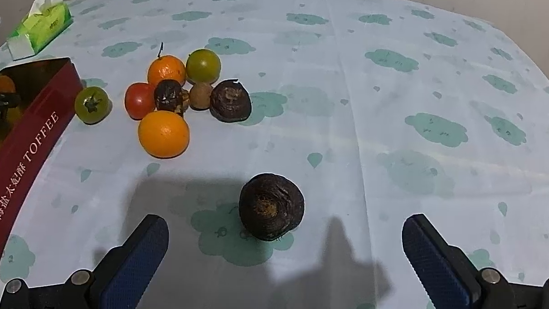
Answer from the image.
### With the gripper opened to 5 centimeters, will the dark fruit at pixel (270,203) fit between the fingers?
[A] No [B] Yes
B

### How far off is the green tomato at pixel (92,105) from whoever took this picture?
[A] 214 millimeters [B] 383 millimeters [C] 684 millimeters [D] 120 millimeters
A

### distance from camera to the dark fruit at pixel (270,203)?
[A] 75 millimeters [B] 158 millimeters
B

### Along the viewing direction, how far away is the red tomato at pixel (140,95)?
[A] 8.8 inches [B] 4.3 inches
A

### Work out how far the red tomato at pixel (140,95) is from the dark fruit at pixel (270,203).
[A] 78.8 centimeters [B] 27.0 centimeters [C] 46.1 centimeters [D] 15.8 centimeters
D

